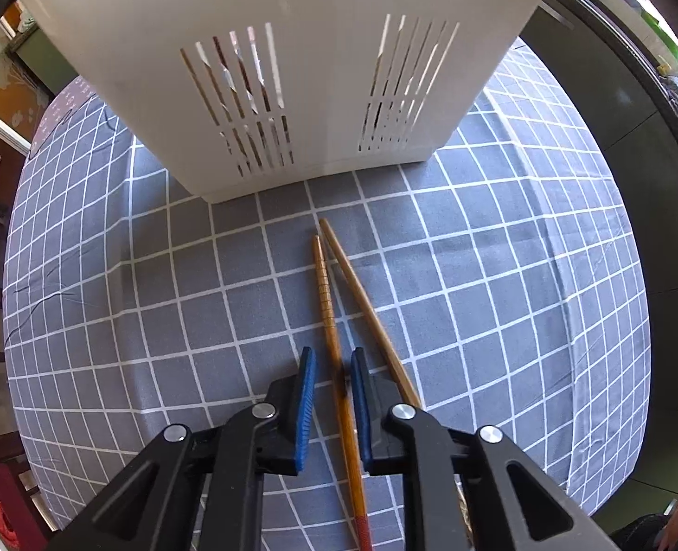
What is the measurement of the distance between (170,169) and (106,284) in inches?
3.53

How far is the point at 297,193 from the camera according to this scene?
141mm

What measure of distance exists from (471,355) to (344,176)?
11.4 centimetres

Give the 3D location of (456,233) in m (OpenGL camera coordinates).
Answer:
(0.062, 0.023, -0.142)

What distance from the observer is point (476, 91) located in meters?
0.087

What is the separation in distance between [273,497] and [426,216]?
169 millimetres

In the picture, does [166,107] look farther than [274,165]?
No

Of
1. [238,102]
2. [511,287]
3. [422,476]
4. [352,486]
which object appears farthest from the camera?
[511,287]

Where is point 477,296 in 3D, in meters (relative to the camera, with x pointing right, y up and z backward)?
(0.072, -0.010, -0.137)

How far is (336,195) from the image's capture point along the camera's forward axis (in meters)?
0.142

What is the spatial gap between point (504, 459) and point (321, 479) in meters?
0.098

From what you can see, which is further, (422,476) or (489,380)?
(489,380)

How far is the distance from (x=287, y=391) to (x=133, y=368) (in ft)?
0.328

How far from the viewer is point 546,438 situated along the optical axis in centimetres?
12.3

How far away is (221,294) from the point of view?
0.130 meters

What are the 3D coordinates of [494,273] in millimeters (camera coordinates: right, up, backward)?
(85, 2, -140)

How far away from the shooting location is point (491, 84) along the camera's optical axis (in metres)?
0.170

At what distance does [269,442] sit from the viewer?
6.7cm

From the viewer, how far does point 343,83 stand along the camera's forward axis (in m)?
0.077

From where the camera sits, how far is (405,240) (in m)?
0.140

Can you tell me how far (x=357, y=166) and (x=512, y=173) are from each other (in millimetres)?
105

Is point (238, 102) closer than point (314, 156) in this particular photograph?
Yes

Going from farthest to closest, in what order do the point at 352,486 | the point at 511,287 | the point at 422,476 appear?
the point at 511,287 → the point at 352,486 → the point at 422,476
